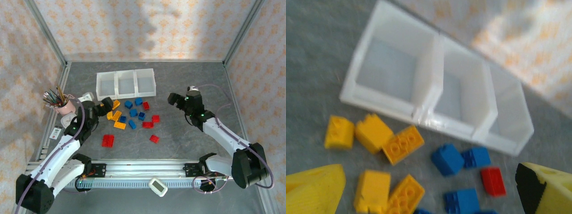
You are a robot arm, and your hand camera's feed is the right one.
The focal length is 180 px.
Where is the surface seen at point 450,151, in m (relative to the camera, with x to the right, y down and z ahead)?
(0.038, 0.072, 0.285)

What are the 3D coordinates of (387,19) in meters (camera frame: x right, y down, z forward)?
(-0.071, -0.158, 0.312)

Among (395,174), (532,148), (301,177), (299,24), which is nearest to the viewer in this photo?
(301,177)

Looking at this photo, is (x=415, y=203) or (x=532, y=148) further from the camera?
(x=532, y=148)

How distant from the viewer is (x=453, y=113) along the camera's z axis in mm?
370

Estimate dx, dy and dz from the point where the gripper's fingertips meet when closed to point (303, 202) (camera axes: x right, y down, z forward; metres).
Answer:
(-0.048, 0.002, -0.027)

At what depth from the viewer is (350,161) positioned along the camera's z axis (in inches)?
9.11

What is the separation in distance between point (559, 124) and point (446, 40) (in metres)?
0.57

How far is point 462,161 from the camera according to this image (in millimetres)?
289

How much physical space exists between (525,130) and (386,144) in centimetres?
29.2

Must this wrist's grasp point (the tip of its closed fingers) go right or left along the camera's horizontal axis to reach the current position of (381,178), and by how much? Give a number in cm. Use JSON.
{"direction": "left", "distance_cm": 5.6}

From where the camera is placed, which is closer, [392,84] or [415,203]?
[415,203]

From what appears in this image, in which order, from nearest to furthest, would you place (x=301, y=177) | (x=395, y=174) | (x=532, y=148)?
(x=301, y=177), (x=395, y=174), (x=532, y=148)

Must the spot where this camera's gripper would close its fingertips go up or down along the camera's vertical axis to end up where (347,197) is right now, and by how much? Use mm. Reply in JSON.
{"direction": "down", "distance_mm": 75}

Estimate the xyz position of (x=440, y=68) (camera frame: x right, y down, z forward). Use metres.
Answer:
(0.022, -0.064, 0.290)

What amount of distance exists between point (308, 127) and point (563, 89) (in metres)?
0.80

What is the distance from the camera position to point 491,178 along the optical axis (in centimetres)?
31.5

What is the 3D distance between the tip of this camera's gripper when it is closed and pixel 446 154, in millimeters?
192

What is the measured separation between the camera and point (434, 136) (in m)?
0.32

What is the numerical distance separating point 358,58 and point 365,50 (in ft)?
0.05

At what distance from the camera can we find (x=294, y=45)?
0.858ft

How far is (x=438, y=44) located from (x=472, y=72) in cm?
11.6

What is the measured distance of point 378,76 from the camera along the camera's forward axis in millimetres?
313

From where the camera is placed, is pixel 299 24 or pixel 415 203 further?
pixel 299 24

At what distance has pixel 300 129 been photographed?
219 mm

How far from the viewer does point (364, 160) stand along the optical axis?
242mm

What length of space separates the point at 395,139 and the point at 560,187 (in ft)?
0.70
